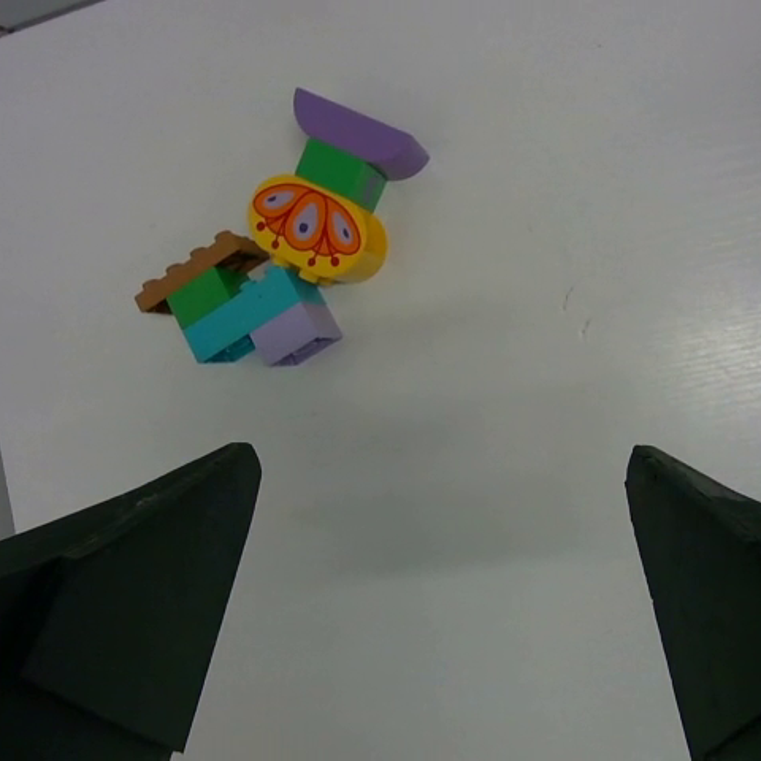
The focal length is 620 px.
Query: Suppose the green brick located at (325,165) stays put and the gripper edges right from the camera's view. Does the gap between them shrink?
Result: no
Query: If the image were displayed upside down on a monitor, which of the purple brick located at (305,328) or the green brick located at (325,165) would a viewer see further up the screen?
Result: the purple brick
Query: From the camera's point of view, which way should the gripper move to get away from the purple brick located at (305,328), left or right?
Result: right
